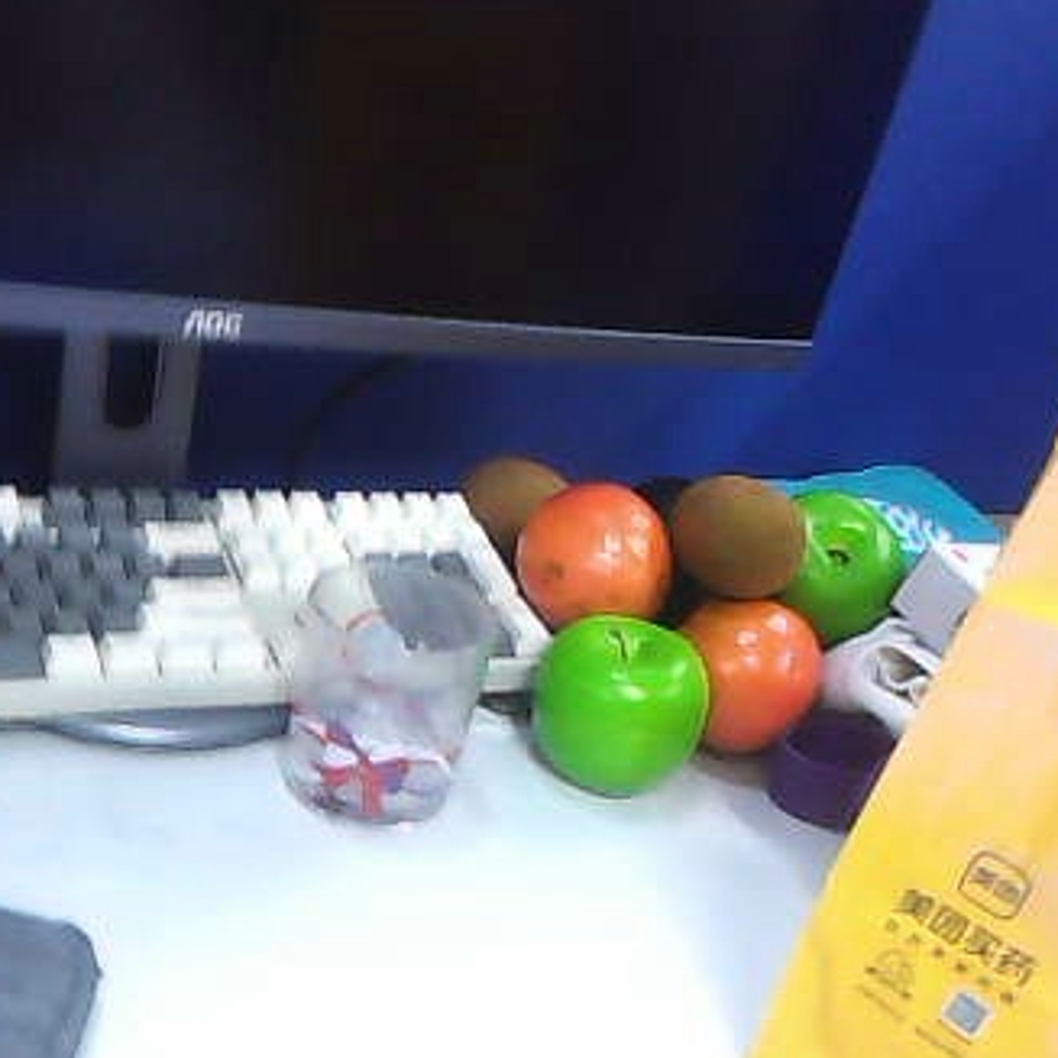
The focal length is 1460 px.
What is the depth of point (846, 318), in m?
0.892
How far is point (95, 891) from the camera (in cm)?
54.7
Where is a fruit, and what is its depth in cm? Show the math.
Position in the image: (622, 690)
Opposite edges: (535, 677), (701, 732)
Size in the image = √((701 - 535)² + (732 - 677)²) = 175 px
Actual size ≈ 7.9 cm
Depth = focal length · actual size / size in the image = 1460 · 7.9 / 175 = 65.9 cm
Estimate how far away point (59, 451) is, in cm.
69.7
